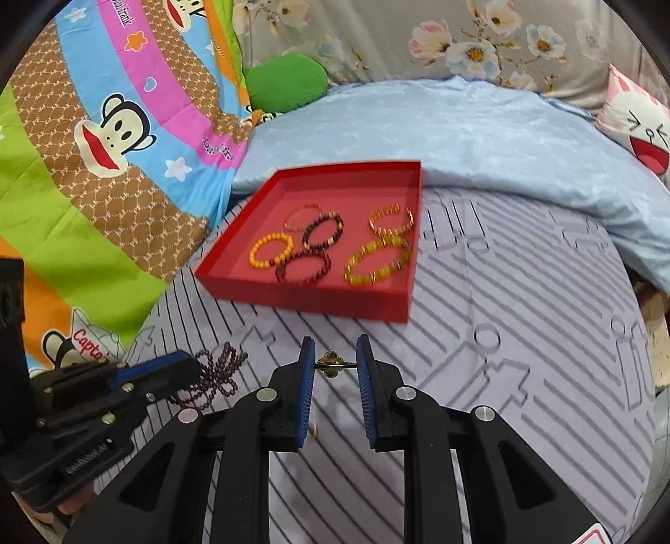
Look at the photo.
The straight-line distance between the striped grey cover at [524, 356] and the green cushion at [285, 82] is 106.6 cm.
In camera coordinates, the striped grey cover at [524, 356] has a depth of 17.4 cm.
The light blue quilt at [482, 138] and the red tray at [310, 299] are 43.9 cm apart.
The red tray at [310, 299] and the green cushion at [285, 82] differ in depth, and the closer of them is the red tray.
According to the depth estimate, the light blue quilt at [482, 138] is 37.9 cm from the camera.
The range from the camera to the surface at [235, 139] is 56.9 cm.
